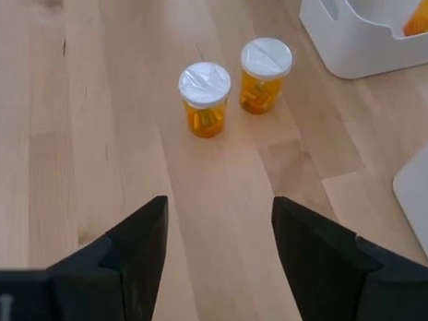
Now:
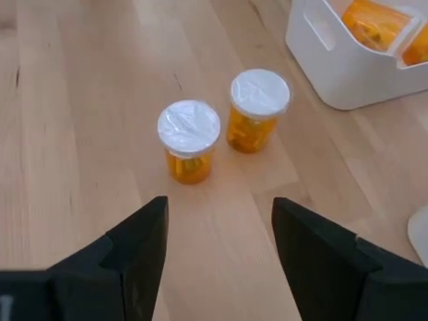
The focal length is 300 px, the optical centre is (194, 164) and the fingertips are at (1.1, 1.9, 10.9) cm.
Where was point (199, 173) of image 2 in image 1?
[214, 128]
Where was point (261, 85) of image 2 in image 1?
[267, 51]
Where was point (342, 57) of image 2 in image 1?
[343, 27]
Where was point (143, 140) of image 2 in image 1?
[168, 99]
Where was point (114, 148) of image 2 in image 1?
[143, 105]
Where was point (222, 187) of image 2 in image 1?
[234, 142]
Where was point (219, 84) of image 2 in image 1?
[234, 51]
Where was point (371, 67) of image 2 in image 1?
[368, 37]
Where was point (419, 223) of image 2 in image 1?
[401, 178]
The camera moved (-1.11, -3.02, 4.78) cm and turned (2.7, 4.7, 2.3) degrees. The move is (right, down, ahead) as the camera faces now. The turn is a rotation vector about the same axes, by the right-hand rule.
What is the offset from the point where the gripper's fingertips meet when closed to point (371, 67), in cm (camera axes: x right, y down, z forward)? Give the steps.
In image 1: (368, 37)
Lens distortion: small
Without the rotation = (368, 37) rotated by (-2.7, -4.7, -2.3) degrees = (329, 52)
Parallax in x = 329 - 371 = -42 px
Pixels from centre = 329 - 194 = 135 px
Depth = (focal length * move right - pixels from centre * move ahead) / parallax = (300 * (-1.11) - 135 * 4.78) / (-42) = (-333 - 645.3) / (-42) = -978.3 / (-42) = 23.3 cm
Right of the camera ≈ 13.9 cm
Down from the camera ≈ -7.6 cm
From the fingertips = (right, down, depth) - fingertips = (13.9, -7.6, 23.3) - (1.1, 1.9, 10.9) = (12.8, -9.5, 12.4) cm
Between the fingers? no
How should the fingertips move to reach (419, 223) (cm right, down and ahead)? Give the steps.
In image 1: (401, 178)
Lens distortion: small
Without the rotation = (401, 178) rotated by (-2.7, -4.7, -2.3) degrees = (368, 184)
Parallax in x = 368 - 419 = -51 px
Pixels from centre = 368 - 194 = 174 px
Depth = (focal length * move right - pixels from centre * move ahead) / parallax = (300 * (-1.11) - 174 * 4.78) / (-51) = (-333 - 831.72) / (-51) = -1164.72 / (-51) = 22.8 cm
Right of the camera ≈ 17.3 cm
Down from the camera ≈ 4.6 cm
From the fingertips = (right, down, depth) - fingertips = (17.3, 4.6, 22.8) - (1.1, 1.9, 10.9) = (16.2, 2.7, 11.9) cm
Between the fingers? no
